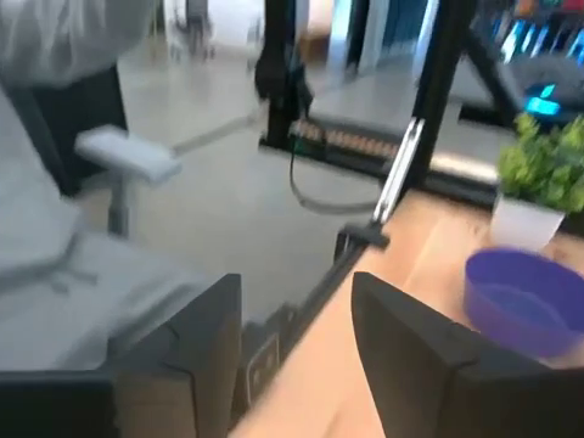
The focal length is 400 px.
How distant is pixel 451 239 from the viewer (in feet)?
1.686

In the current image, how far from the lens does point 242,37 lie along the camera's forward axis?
15.258 ft

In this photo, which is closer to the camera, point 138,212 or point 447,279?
point 447,279

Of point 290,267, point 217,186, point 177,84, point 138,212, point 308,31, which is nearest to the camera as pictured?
point 290,267

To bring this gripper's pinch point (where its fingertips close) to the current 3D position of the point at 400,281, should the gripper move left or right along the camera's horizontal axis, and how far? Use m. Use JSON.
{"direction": "right", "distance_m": 0.114}

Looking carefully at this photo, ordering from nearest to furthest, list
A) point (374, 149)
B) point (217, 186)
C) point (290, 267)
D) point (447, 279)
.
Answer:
1. point (447, 279)
2. point (374, 149)
3. point (290, 267)
4. point (217, 186)

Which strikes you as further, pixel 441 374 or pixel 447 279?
pixel 447 279

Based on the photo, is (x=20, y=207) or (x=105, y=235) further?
(x=105, y=235)

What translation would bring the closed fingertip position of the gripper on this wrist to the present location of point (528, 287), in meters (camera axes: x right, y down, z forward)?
(0.243, 0.053, 0.318)

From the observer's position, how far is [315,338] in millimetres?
361

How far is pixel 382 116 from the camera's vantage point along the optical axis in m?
3.370

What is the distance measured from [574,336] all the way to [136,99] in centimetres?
378.6

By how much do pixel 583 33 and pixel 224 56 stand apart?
3.731 m

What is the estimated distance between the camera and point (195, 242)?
178.3 centimetres

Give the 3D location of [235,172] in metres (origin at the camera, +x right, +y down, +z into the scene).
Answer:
(-0.351, -0.286, 2.406)

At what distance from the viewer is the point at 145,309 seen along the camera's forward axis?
62.2 centimetres

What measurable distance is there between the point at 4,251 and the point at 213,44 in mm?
4807

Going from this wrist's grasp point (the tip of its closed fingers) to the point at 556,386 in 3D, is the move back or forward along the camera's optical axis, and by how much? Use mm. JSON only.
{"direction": "back", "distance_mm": 65}

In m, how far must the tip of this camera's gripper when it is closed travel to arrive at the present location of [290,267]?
1.587

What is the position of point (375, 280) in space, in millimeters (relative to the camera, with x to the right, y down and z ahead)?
(21, 15, 101)

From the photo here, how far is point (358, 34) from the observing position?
480.8 cm

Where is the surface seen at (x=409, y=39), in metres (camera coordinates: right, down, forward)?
(1.503, -2.316, 5.213)

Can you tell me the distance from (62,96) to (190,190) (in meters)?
0.771

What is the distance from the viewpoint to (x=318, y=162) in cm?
68.8

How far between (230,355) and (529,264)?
0.427 metres

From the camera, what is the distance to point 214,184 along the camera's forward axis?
88.79 inches

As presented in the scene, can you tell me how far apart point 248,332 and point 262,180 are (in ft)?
6.789
